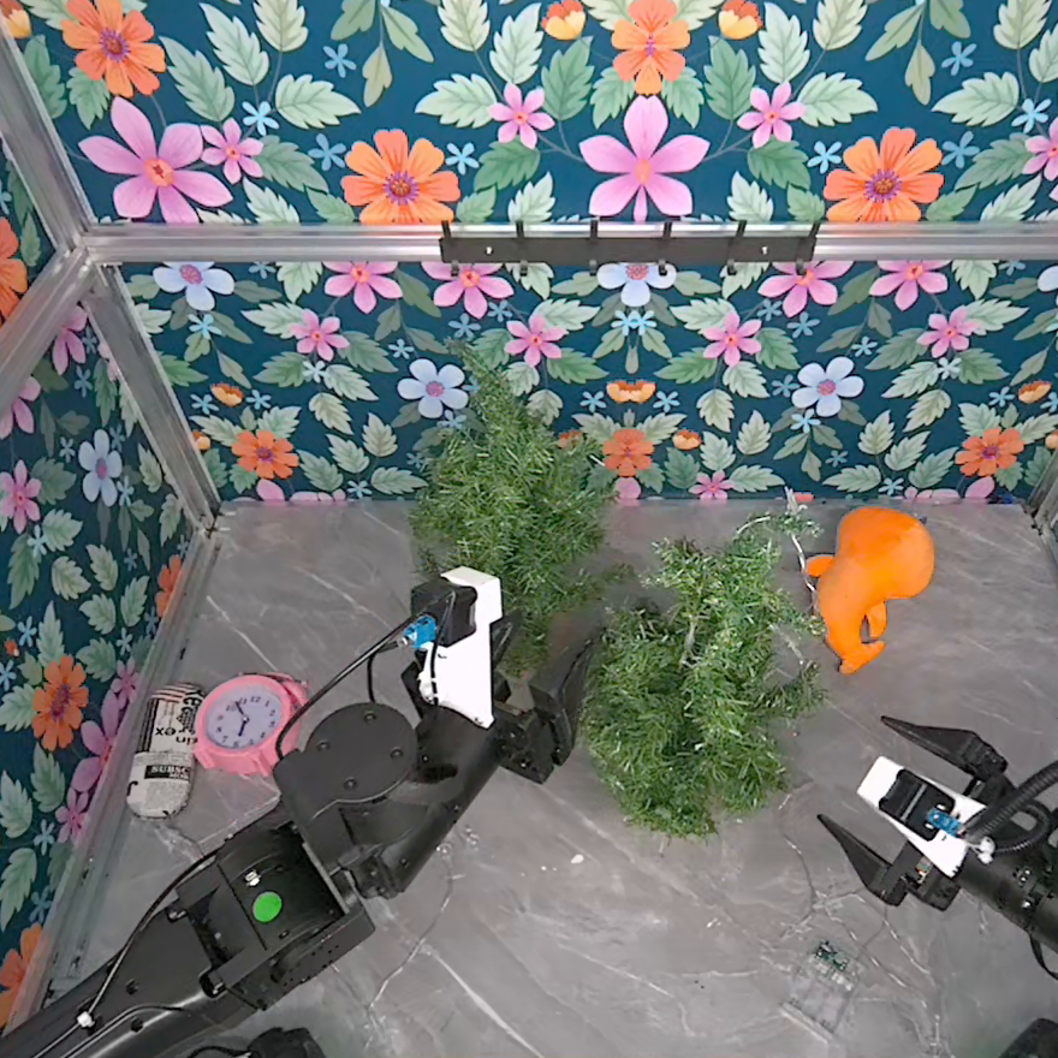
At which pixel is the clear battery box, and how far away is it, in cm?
(166, 744), 96.2 cm
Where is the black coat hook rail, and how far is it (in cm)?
(522, 251), 93.7 cm
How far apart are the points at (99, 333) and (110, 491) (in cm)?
18.3
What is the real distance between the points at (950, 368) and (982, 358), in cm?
4.0
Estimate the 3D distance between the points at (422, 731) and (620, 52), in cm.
66.1
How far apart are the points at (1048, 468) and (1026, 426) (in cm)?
8.5
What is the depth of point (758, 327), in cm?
105.7
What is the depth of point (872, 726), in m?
1.014
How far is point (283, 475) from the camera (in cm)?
123.2
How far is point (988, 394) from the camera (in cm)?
113.1
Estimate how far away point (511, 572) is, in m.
0.831
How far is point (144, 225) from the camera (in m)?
0.942
